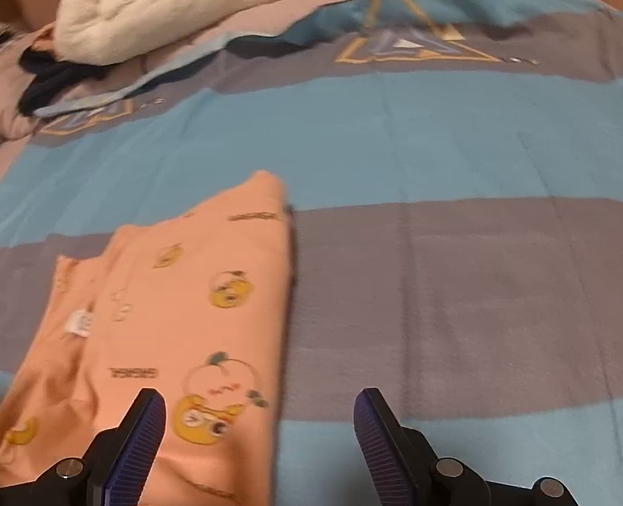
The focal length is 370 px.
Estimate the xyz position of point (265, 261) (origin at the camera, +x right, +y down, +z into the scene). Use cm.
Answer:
(-2.8, 0.5, 22.5)

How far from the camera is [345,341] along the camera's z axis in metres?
0.211

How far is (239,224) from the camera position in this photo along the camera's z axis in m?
0.244

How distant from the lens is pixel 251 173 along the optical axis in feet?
1.119

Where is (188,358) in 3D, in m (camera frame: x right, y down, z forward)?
(-0.067, 0.057, 0.189)

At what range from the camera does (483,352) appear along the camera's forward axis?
0.191m

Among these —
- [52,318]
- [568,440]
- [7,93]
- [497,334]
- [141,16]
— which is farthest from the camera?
[7,93]

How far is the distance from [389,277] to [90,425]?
0.208m

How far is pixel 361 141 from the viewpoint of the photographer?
34.5 centimetres

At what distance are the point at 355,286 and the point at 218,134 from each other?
10.63 inches

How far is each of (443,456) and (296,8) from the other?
2.042 ft

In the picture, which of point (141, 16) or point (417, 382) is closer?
point (417, 382)

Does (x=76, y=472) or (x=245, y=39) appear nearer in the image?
(x=76, y=472)

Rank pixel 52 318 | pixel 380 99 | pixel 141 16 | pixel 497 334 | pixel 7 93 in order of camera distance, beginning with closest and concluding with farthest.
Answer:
pixel 497 334
pixel 52 318
pixel 380 99
pixel 141 16
pixel 7 93

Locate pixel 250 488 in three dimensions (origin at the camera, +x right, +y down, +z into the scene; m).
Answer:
(-0.028, 0.118, 0.159)

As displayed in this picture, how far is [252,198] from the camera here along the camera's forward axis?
0.263 m

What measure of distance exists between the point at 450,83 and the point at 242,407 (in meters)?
0.419

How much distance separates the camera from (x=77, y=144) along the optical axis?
519 millimetres

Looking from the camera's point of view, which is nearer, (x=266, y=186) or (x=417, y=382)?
(x=417, y=382)

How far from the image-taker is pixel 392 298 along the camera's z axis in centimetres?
22.5

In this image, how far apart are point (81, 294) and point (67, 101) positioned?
0.623 metres

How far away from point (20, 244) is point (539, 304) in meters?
0.537

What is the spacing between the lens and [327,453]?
17.0cm
